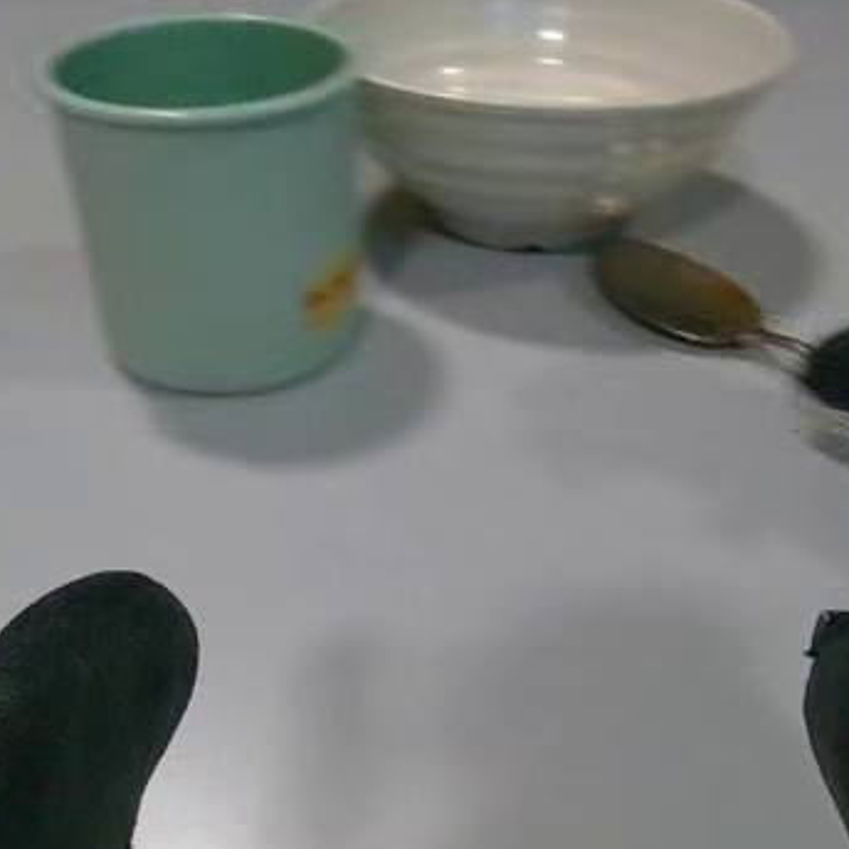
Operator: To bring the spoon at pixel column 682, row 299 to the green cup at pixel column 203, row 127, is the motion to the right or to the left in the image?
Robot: left
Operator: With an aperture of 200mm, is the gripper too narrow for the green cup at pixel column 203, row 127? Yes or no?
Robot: no
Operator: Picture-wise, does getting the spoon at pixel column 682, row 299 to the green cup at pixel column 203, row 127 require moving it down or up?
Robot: up
